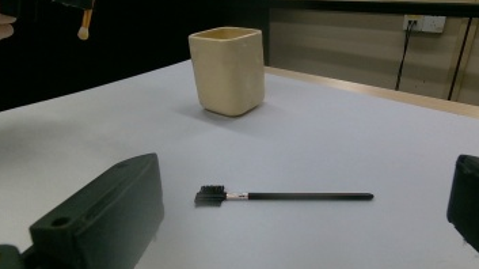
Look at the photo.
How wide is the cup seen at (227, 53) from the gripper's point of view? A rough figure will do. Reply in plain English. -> The width of the cup seen at (227, 53) is 10 cm.
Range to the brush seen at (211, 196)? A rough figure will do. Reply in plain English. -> The brush seen at (211, 196) appears at a camera distance of 27 cm.
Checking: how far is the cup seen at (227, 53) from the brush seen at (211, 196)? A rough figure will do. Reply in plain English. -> distance from the cup seen at (227, 53) to the brush seen at (211, 196) is roughly 19 cm
